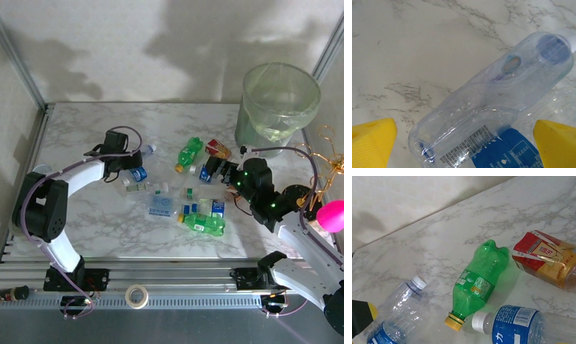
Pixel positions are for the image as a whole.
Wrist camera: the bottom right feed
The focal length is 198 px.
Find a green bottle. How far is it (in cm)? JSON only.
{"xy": [480, 283], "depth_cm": 31.1}
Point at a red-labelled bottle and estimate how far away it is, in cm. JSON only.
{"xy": [552, 260], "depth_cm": 25.7}
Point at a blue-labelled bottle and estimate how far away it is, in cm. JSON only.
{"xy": [522, 332], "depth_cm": 22.6}
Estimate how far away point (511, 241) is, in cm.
38.5
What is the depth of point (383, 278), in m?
0.589
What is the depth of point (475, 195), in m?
0.537
